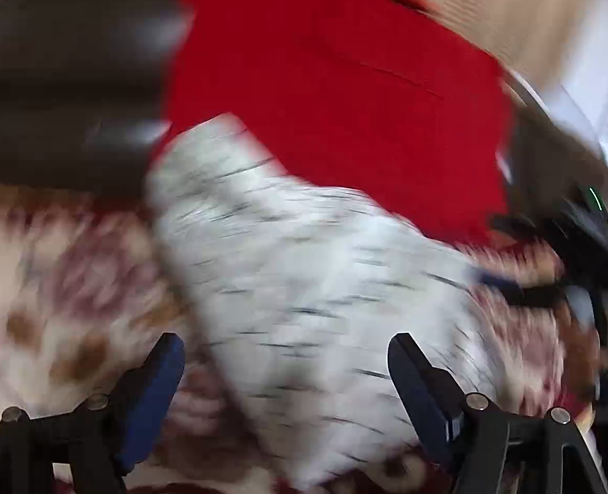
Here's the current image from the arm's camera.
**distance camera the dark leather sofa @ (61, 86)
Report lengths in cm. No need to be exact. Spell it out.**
Thirty-nine centimetres

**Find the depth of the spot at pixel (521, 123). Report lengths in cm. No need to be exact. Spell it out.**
Ninety-eight centimetres

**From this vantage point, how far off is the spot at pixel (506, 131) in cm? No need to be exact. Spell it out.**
Seventy-eight centimetres

